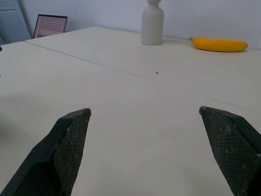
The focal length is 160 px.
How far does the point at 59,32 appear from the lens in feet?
3.52

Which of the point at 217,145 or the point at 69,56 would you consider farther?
the point at 69,56

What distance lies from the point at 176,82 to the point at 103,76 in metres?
0.16

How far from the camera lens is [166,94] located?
0.976 feet

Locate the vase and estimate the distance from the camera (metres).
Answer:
(153, 22), 0.554 metres

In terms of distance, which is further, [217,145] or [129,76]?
[129,76]

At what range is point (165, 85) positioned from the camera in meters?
0.33

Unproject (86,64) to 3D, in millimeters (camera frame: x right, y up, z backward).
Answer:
(-112, 91, -437)

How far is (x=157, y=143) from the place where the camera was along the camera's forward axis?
0.620 feet

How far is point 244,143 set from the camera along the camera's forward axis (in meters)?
0.06

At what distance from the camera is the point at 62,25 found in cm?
105.6

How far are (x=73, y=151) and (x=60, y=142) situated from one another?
1.4 centimetres

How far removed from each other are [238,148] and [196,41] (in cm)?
54.9

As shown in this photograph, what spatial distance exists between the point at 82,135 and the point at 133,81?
26.7 centimetres

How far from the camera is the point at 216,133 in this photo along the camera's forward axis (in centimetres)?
8.3

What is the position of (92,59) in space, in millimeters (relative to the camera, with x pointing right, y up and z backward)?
(-105, 116, -477)

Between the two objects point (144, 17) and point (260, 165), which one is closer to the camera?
point (260, 165)

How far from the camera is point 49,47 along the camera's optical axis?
1.916ft
